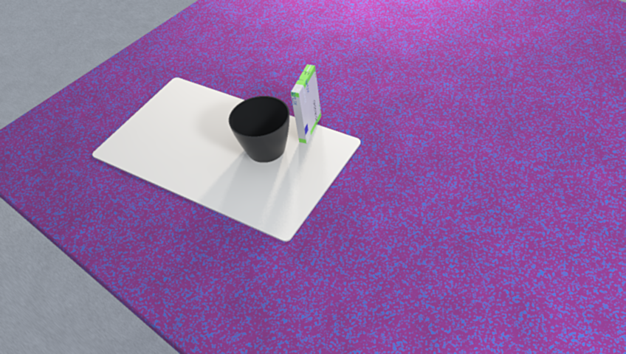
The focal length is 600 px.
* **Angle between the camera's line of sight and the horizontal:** 48 deg
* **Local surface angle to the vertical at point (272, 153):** 15 deg
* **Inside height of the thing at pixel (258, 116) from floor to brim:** 66 mm
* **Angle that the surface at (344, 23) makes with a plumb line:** 90 deg
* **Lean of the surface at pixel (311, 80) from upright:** 0 deg
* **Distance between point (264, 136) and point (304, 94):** 89 mm
